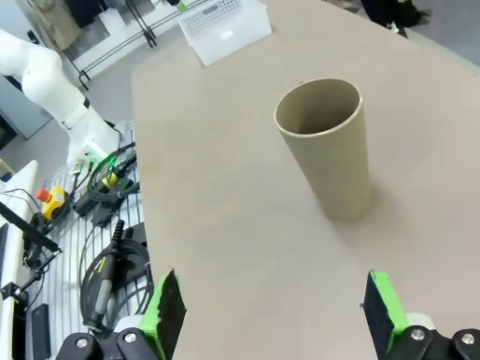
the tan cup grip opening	7.4 cm
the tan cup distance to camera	36.6 cm
